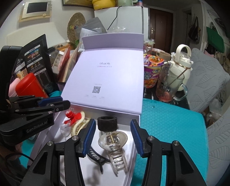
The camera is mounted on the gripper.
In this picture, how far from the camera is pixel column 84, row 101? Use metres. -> 0.207 m
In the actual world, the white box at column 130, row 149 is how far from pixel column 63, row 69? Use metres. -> 0.344 m
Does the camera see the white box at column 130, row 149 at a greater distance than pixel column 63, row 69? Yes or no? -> no
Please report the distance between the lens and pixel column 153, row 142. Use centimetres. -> 6.9 cm
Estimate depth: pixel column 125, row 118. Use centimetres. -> 19.7 cm
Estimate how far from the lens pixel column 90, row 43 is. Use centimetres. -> 27.9 cm
